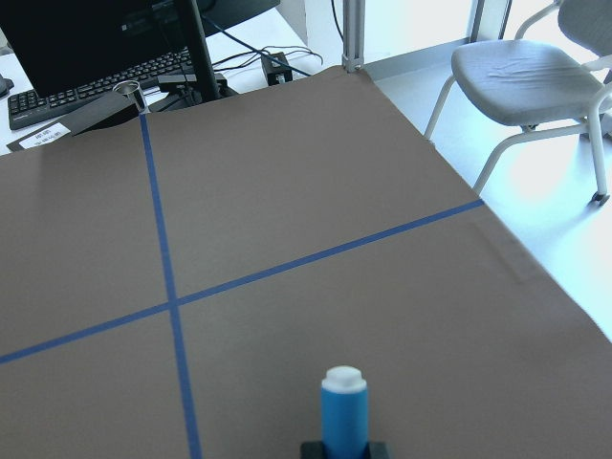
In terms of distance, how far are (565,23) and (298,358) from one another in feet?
5.593

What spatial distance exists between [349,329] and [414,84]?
2.207 m

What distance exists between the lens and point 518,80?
151.1 cm

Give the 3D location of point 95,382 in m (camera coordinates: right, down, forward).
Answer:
(-0.212, 0.155, 0.443)

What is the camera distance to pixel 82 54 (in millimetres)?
768

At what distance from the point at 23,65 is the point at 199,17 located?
0.303m

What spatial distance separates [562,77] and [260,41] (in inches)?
41.69

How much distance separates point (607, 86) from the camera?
136.6cm

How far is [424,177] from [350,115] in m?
0.183

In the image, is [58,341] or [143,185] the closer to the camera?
[58,341]

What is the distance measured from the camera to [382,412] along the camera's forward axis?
403 millimetres

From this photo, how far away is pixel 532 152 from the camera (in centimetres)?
196.2

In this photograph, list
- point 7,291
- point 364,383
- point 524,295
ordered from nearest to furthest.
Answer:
1. point 364,383
2. point 524,295
3. point 7,291

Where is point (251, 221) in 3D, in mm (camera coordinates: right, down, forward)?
(-72, -9, 579)

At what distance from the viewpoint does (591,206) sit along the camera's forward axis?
5.693 feet

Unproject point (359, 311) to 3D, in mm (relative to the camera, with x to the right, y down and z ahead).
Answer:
(57, 90, 475)

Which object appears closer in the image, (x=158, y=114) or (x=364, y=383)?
(x=364, y=383)

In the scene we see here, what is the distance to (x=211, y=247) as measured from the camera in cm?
55.3

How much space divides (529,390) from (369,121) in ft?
1.476

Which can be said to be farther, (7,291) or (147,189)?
(147,189)

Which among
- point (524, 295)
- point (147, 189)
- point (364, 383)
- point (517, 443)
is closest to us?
point (364, 383)

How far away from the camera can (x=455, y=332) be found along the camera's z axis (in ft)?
1.479

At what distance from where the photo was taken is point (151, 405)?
16.62 inches
